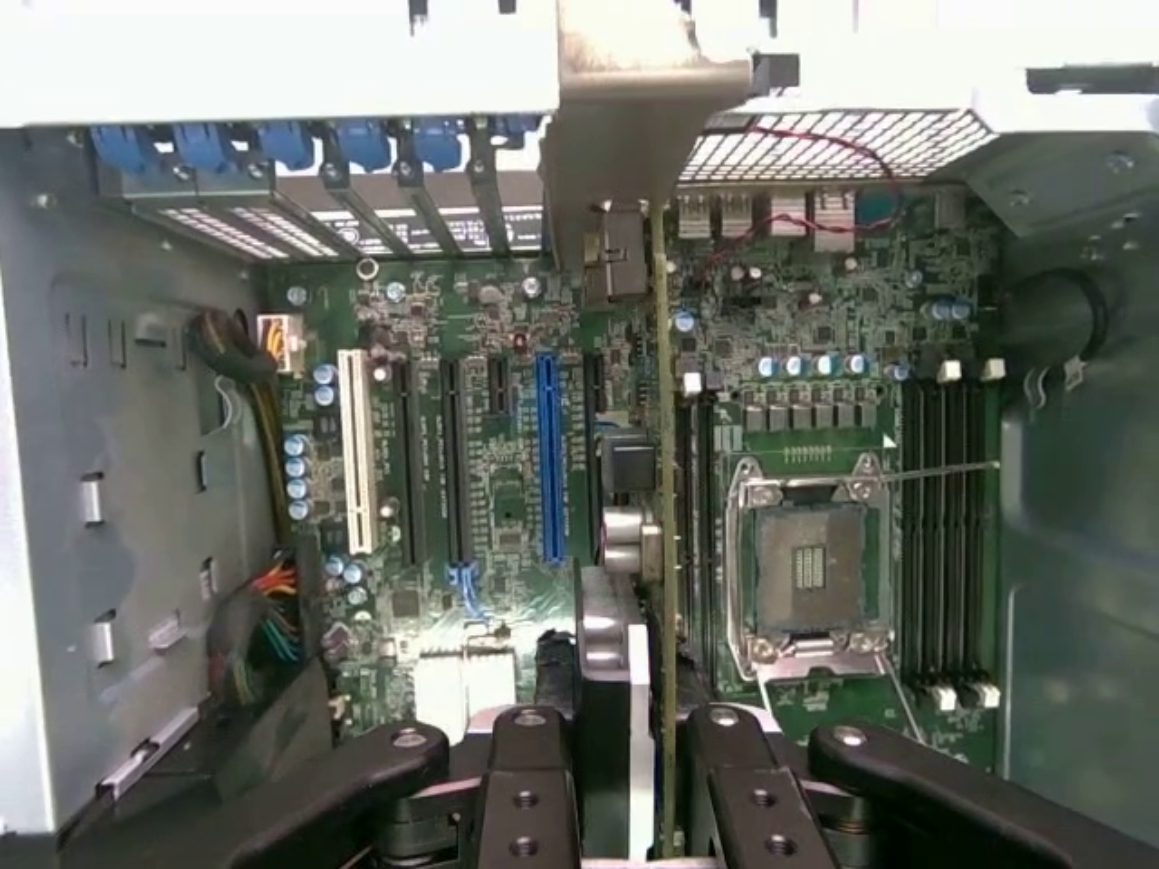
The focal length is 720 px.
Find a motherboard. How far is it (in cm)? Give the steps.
Location: (473, 408)
Edge pixels: (287, 477), (993, 477)
Apparent span = 993 - 287 = 706 px
True span ~ 31.5 cm
Distance = focal length * true span / apparent span = 720 * 31.5 / 706 = 32.1 cm
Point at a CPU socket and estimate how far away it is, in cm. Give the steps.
Location: (806, 538)
Edge pixels: (804, 477), (810, 674)
Apparent span = sqrt((810 - 804)**2 + (674 - 477)**2) = 197 px
True span ~ 8.8 cm
Distance = focal length * true span / apparent span = 720 * 8.8 / 197 = 32.2 cm
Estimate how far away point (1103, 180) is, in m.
0.21
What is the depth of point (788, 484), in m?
0.32
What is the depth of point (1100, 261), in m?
0.26
